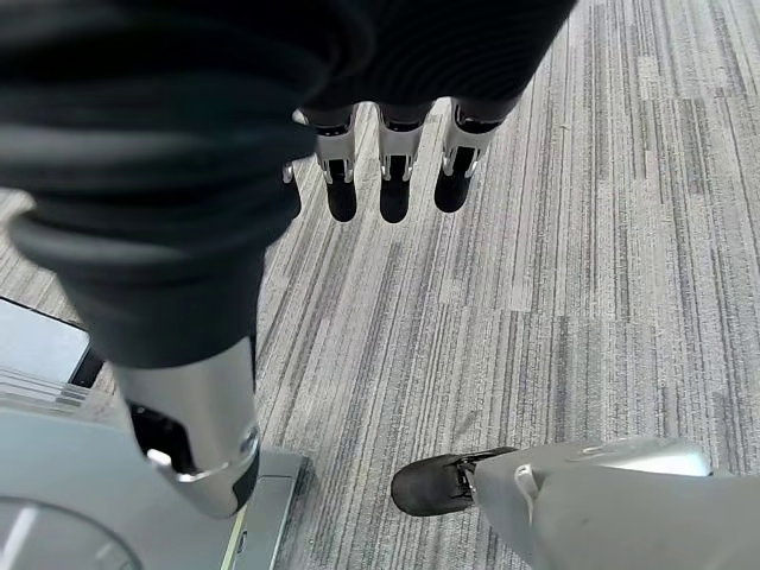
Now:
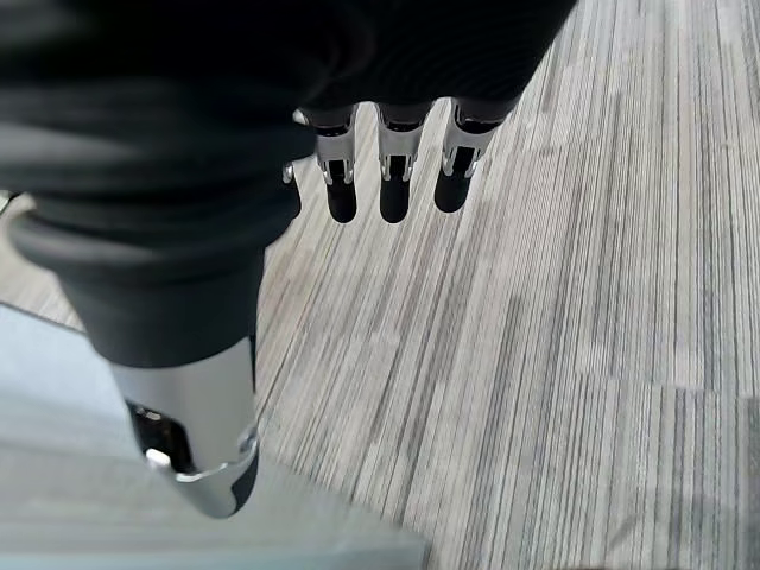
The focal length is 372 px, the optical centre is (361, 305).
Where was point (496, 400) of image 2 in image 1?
[374, 329]
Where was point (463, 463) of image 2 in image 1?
[342, 385]
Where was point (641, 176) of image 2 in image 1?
[500, 146]
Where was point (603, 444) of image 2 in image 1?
[456, 358]
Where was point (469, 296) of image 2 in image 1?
[356, 241]
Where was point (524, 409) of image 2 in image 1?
[396, 335]
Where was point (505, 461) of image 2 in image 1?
[377, 379]
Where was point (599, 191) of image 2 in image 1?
hidden
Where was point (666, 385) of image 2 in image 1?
[504, 309]
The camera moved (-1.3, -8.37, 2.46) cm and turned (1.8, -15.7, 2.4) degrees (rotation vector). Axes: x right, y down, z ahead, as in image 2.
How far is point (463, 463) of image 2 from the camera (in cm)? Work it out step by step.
Same point in image 1: (342, 385)
Lens distortion: small
Without the rotation = (342, 385) rotated by (-1.8, 15.7, -2.4) degrees = (449, 398)
Parallax in y = 398 - 463 = -65 px
Pixels from centre = 398 - 305 = 93 px
Depth = (focal length * move down - pixels from centre * move ahead) / parallax = (372 * (-8.37) - 93 * 2.46) / (-65) = (-3113.64 - 228.78) / (-65) = -3342.42 / (-65) = 51.4 cm
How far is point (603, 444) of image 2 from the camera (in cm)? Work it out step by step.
Same point in image 1: (456, 358)
Lens distortion: small
Without the rotation = (456, 358) rotated by (-1.8, 15.7, -2.4) degrees = (580, 370)
Parallax in y = 370 - 444 = -74 px
Pixels from centre = 370 - 305 = 65 px
Depth = (focal length * move down - pixels from centre * move ahead) / parallax = (372 * (-8.37) - 65 * 2.46) / (-74) = (-3113.64 - 159.9) / (-74) = -3273.54 / (-74) = 44.2 cm
